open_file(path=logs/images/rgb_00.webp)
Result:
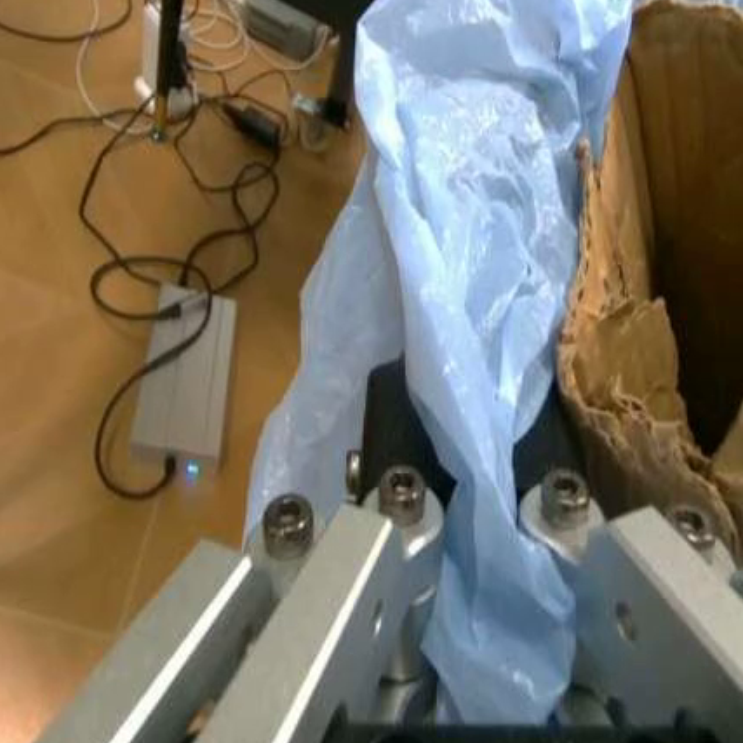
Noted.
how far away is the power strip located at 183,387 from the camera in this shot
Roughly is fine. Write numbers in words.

ninety-two centimetres

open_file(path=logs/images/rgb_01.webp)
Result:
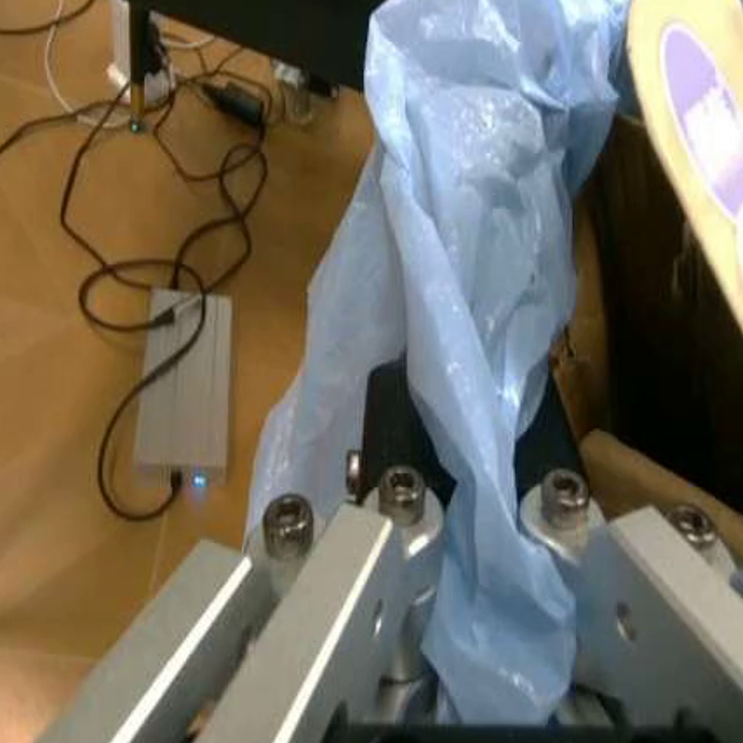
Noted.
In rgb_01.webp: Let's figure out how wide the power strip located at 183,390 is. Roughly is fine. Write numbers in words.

thirteen centimetres

